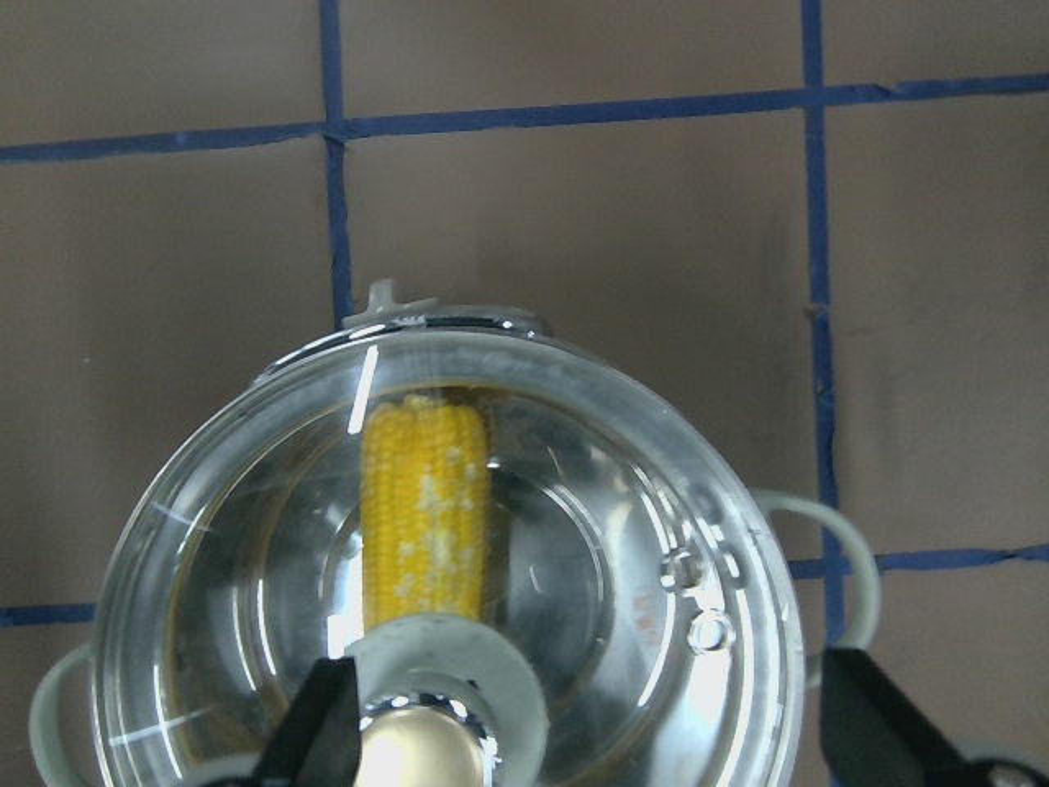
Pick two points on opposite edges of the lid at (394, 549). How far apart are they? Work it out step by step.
True size ≈ 22.3 cm
Edges: (118, 549), (777, 549)
Size in pixels = 777 − 118 = 659 px
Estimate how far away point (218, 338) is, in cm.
38.9
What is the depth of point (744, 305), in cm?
38.5
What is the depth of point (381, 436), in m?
0.299
